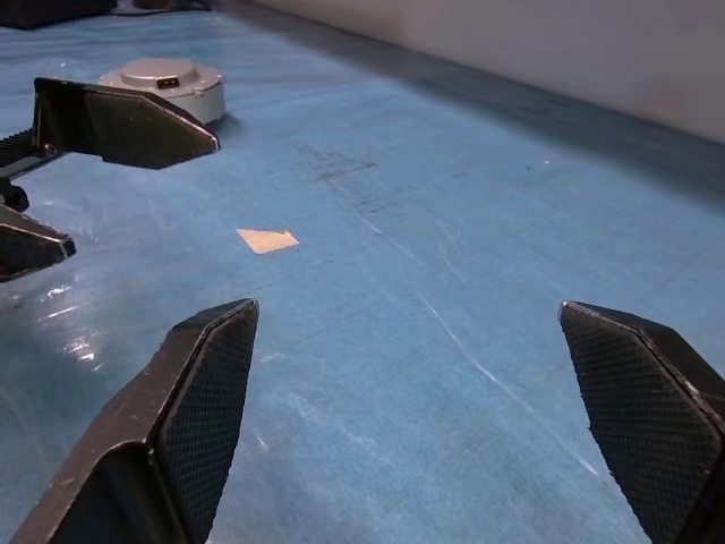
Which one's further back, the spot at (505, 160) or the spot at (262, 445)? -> the spot at (505, 160)
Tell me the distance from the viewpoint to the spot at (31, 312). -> 0.197 meters
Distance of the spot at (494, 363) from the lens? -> 0.187 meters
